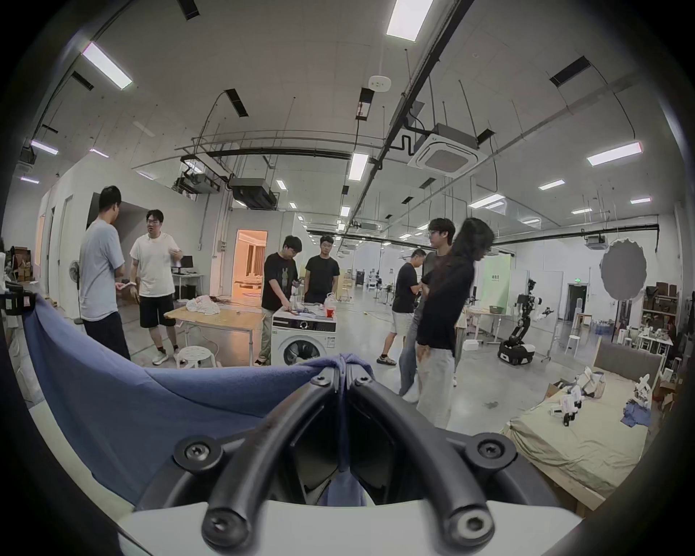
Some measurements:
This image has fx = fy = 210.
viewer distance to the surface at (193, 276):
193.8in
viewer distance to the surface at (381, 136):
195.8in
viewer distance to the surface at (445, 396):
39.2in
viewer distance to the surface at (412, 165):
125.4in
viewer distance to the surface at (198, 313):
68.8in
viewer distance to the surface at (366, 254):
333.6in
